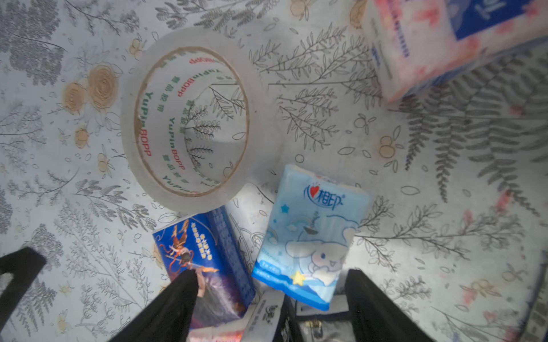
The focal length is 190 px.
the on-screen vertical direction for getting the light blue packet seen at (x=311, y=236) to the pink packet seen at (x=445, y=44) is up
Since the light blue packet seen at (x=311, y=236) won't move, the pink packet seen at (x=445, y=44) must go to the left in the image to meet it.
